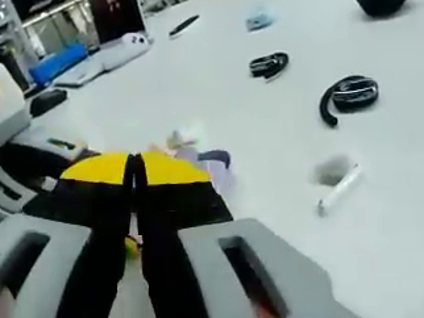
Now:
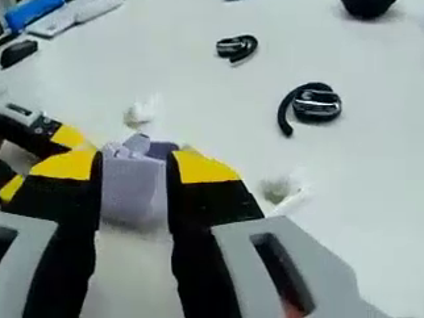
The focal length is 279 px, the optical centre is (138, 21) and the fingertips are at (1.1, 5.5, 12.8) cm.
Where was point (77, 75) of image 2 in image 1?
[112, 114]
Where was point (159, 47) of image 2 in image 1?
[193, 79]
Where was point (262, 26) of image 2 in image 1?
[290, 44]
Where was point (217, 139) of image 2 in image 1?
[264, 144]
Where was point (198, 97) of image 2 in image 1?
[238, 113]
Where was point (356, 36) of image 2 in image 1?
[379, 31]
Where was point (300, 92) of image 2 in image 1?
[338, 85]
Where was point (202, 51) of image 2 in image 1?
[236, 75]
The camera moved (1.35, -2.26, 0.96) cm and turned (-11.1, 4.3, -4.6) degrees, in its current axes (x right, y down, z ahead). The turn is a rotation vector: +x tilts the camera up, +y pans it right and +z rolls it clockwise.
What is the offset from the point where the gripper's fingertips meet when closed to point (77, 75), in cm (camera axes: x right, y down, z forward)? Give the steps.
Same point in image 1: (112, 114)
Lens distortion: too large to triangulate
Estimated depth ≈ 36.1 cm
Right of the camera ≈ -8.2 cm
Down from the camera ≈ 7.3 cm
From the fingertips = (right, down, depth) - fingertips = (-8.2, 7.3, 36.1) - (1.1, 5.5, 12.8) = (-9.3, 1.8, 23.3) cm
Between the fingers? no
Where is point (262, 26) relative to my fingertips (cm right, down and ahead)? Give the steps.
Same point in image 1: (290, 44)
Lens distortion: too large to triangulate
Estimated depth ≈ 28.2 cm
Right of the camera ≈ 13.5 cm
Down from the camera ≈ 0.6 cm
From the fingertips = (right, down, depth) - fingertips = (13.5, 0.6, 28.2) - (1.1, 5.5, 12.8) = (12.4, -4.9, 15.4) cm
Between the fingers? no
